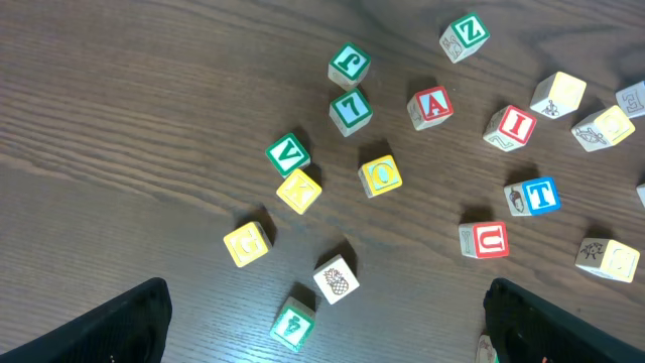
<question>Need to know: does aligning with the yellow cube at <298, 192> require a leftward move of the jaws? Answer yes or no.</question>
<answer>Yes</answer>
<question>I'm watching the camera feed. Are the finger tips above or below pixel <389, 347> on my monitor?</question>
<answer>Above</answer>
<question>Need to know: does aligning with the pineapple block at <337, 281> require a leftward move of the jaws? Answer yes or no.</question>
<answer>No</answer>
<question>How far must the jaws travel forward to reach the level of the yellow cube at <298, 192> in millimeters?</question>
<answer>186 mm</answer>
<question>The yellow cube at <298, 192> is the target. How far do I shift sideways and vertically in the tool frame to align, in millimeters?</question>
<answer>23 mm to the left, 64 mm down</answer>
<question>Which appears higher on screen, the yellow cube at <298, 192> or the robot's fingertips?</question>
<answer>The yellow cube at <298, 192></answer>
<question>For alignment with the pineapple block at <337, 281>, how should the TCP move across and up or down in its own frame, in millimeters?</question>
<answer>11 mm to the right, 129 mm down</answer>
